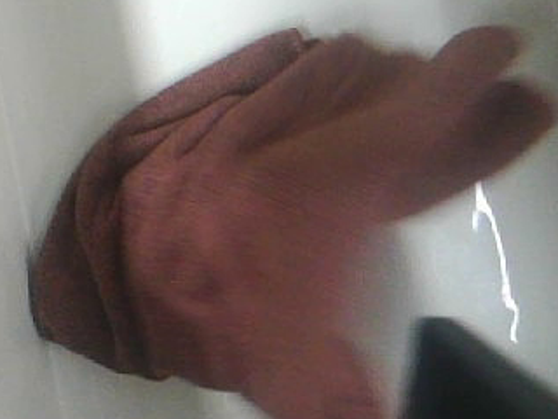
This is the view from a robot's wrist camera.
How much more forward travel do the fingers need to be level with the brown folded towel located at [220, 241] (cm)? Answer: Around 18.5 centimetres forward.
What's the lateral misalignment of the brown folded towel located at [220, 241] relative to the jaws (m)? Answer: 0.017 metres to the right.
